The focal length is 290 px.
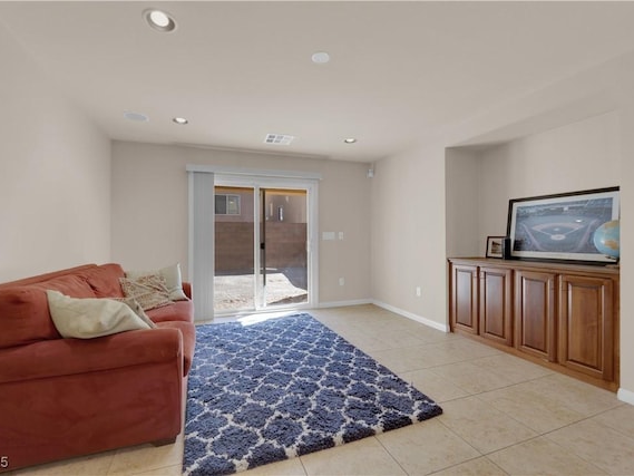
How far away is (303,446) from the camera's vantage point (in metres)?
1.61

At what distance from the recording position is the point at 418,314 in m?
4.07

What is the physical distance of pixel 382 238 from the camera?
15.7 feet

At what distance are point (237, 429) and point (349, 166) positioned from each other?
4.09 meters

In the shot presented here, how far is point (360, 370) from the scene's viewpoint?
2.55 meters

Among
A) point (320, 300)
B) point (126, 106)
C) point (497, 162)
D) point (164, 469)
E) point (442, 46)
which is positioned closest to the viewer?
point (164, 469)

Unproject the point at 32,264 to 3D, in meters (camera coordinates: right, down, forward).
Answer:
(-2.00, 0.19, 1.94)

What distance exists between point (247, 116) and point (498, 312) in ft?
10.8

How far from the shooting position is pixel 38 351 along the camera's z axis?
132cm

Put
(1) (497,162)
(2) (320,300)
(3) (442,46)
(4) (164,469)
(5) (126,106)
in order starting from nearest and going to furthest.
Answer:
(4) (164,469)
(3) (442,46)
(5) (126,106)
(1) (497,162)
(2) (320,300)

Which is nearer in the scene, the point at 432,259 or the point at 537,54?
the point at 537,54

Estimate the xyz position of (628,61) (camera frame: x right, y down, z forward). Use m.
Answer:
(2.15, -1.22, 2.12)

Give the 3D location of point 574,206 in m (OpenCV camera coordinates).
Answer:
(2.42, -0.29, 2.88)

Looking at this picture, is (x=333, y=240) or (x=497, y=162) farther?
(x=333, y=240)

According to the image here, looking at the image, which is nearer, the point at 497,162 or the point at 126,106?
the point at 126,106

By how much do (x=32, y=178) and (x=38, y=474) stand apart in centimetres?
179

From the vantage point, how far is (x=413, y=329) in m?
3.73

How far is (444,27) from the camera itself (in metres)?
1.80

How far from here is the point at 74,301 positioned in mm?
1461

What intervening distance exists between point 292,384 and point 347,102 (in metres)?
2.52

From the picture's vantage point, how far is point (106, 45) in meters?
1.83

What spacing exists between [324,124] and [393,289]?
2.66m

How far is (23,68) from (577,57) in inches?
150
